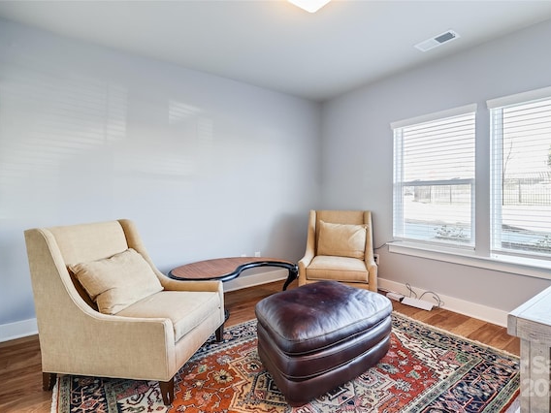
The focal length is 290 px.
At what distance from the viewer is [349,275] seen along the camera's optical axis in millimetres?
2843

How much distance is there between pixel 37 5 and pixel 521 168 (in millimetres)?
4099

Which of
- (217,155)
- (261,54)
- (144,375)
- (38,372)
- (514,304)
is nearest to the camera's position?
(144,375)

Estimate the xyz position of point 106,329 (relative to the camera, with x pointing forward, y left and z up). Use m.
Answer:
(1.60, 0.92, -0.67)

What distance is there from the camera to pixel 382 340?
1.86 metres

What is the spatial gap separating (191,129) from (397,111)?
2.39m

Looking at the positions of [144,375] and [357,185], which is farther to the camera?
[357,185]

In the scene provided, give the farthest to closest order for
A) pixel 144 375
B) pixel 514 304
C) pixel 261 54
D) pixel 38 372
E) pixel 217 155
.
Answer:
pixel 217 155 > pixel 261 54 > pixel 514 304 > pixel 38 372 > pixel 144 375

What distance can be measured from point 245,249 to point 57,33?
280 centimetres

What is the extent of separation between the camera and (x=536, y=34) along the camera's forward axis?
7.48 feet

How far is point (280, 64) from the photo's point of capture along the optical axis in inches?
122

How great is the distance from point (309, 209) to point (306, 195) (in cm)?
23

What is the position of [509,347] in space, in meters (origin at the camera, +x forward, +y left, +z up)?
(2.07, -1.75, -1.06)

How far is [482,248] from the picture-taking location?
8.64 feet

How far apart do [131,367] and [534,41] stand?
3767 mm

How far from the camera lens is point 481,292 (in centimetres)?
261

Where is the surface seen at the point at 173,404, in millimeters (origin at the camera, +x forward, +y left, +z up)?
(1589, 560, -1090)

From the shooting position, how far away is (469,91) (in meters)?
2.70

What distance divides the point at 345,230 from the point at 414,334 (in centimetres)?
133

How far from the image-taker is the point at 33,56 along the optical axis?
2484 millimetres

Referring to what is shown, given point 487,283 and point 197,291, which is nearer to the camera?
point 197,291

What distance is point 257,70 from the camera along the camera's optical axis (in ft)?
10.6

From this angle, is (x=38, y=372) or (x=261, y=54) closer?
(x=38, y=372)
